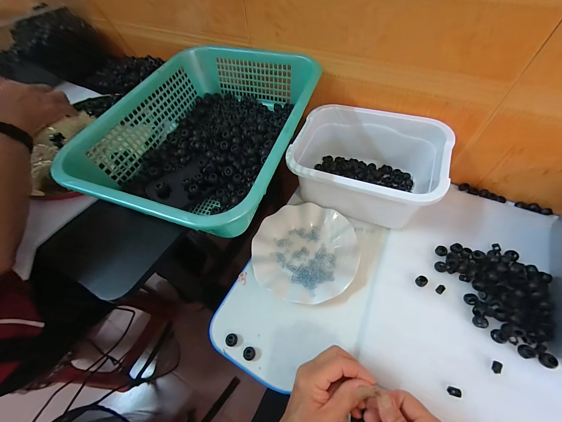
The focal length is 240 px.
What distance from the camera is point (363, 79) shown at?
17.08 inches

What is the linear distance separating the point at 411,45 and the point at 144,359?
120.7 centimetres

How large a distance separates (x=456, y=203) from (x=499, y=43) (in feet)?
0.860

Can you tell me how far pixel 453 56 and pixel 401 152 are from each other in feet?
0.555

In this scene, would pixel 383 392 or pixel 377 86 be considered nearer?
pixel 383 392

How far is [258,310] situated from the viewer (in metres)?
0.386

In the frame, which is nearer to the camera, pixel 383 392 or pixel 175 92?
pixel 383 392

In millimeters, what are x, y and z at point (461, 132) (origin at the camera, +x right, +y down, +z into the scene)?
(319, -138, 424)

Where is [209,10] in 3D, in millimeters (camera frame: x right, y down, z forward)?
(-141, -396, 476)

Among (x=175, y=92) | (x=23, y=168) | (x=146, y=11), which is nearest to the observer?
(x=23, y=168)

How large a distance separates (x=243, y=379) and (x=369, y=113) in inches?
37.35

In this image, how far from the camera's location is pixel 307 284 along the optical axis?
396 mm

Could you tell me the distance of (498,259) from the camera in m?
0.385

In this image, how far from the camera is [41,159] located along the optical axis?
0.463 meters

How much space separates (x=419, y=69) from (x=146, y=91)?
0.462 m

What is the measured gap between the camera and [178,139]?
44.8cm

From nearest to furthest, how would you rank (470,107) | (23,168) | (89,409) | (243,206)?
(243,206), (23,168), (470,107), (89,409)

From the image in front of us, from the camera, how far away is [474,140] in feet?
1.387

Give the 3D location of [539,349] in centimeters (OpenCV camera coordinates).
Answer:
(35.1, 18.7, 32.6)

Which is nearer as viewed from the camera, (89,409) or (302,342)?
(302,342)

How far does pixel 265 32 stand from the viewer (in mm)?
458

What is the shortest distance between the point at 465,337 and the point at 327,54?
50.3 cm

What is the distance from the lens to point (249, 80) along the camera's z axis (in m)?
0.511
